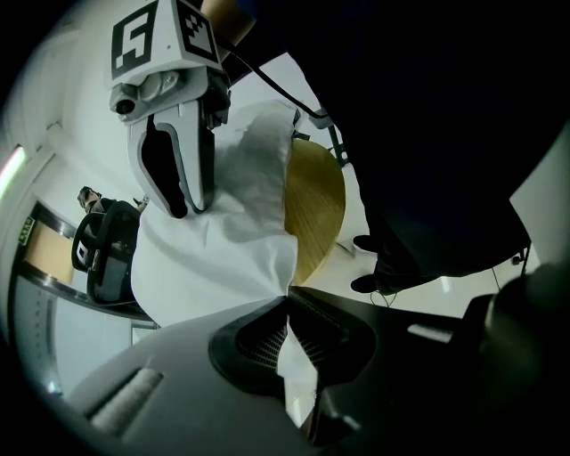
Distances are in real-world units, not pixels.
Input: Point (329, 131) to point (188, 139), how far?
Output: 1011 millimetres
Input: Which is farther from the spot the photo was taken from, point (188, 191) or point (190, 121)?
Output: point (188, 191)
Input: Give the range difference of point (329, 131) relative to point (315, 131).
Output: -237 millimetres
